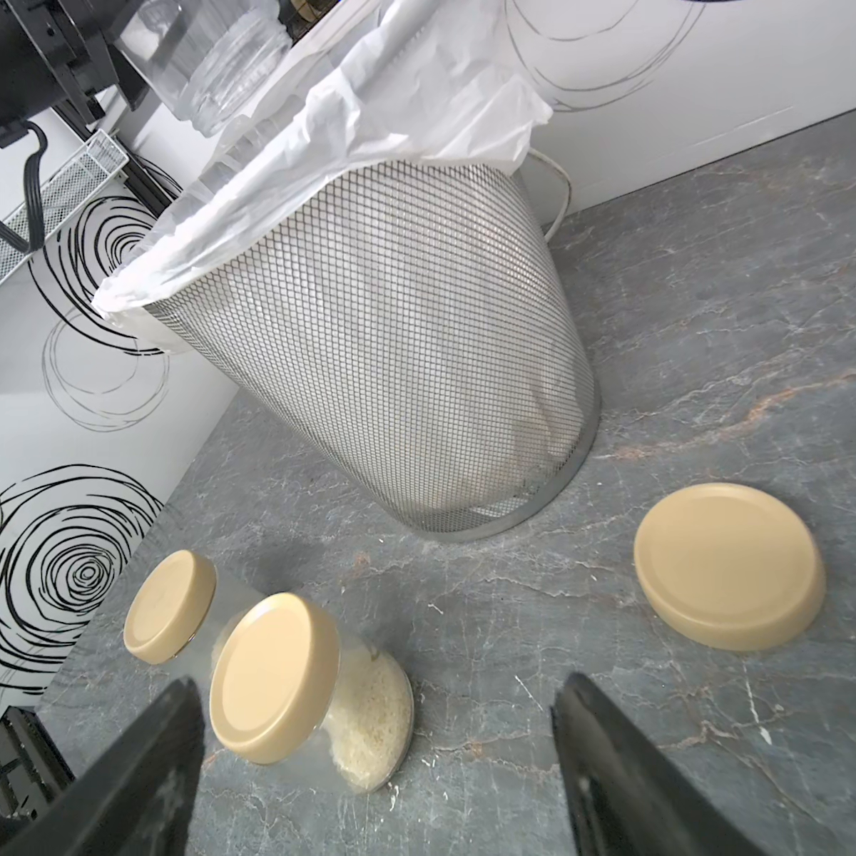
How far is the jar located at (310,697) from my fingertips? Report lengths in centimeters.
approximately 18.3 centimeters
Sideways move to line up with the tan lid located at (729,563), please. Report lengths in centimeters.
right 18.2 centimeters
what's the forward distance to the tan lid located at (729,563) from the fingertips along the gripper's pointing direction
Report lengths in centimeters.
approximately 13.4 centimeters
